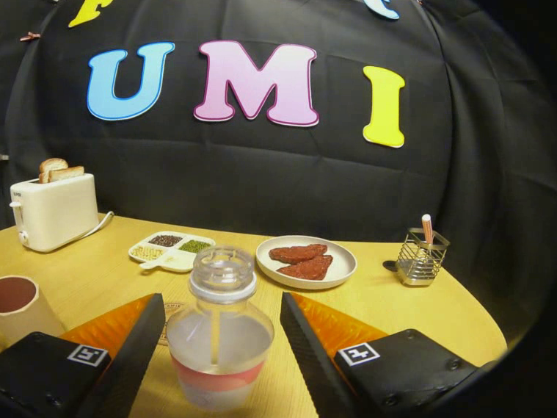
The image puts the toaster at 54,211 at a depth of 339 mm.
The image puts the bottle at 220,352 at a depth of 113 mm.
The image puts the table at 412,304 at a depth of 360 mm.
The image puts pixel 152,50 at a depth of 503 mm.
